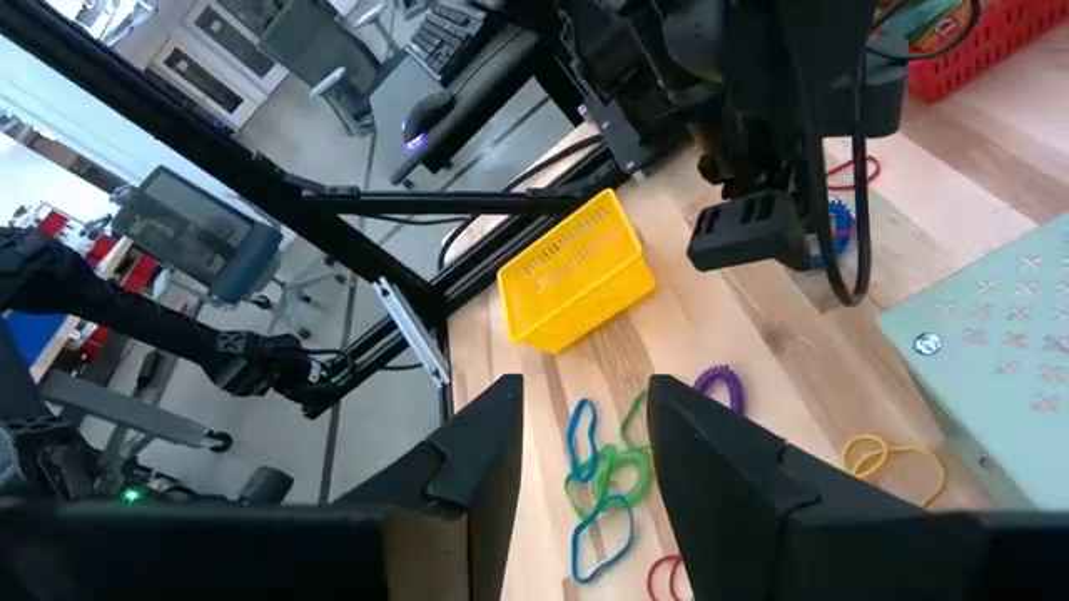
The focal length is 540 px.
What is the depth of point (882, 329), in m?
0.228
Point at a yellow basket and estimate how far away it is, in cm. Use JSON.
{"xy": [552, 269], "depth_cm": 59.5}
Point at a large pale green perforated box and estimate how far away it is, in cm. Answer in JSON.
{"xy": [977, 333], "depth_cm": 20.5}
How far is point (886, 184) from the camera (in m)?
0.416
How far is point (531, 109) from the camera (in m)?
2.672
